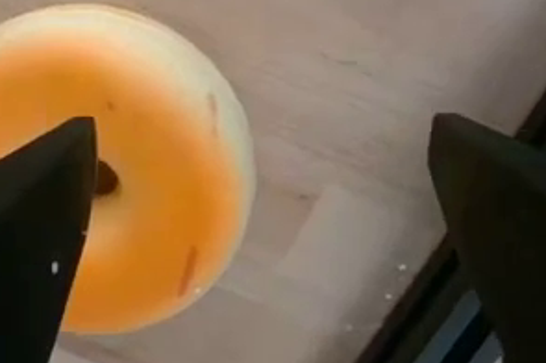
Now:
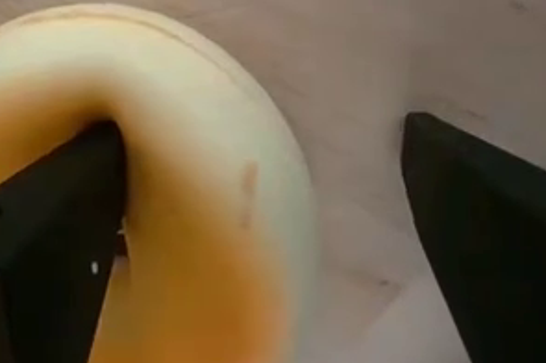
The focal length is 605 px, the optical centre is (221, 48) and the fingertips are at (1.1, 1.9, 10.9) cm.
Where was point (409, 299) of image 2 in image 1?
[322, 205]
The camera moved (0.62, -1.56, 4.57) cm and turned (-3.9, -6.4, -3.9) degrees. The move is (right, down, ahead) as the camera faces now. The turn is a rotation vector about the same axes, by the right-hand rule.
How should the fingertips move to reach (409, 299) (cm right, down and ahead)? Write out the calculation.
In image 1: (322, 205)
Lens distortion: small
With the camera's turn undone = (322, 205) rotated by (3.9, 6.4, 3.9) degrees = (381, 174)
Shift in y = 174 - 299 = -125 px
Pixels from centre = 174 - 48 = 126 px
Depth = (focal length · move down - pixels from centre · move ahead) / shift = (605 · (-1.56) - 126 · 4.57) / (-125) = (-943.8 - 575.82) / (-125) = -1519.62 / (-125) = 12.2 cm
Right of the camera = (x - centre x) · depth / focal length = (409 - 221) · 12.2 / 605 = 3.8 cm
Down from the camera = (y - centre y) · depth / focal length = (299 - 48) · 12.2 / 605 = 5.1 cm
Offset = (right, down, depth) - fingertips = (3.8, 5.1, 12.2) - (1.1, 1.9, 10.9) = (2.7, 3.2, 1.3) cm
Is that point where the fingertips would close? no
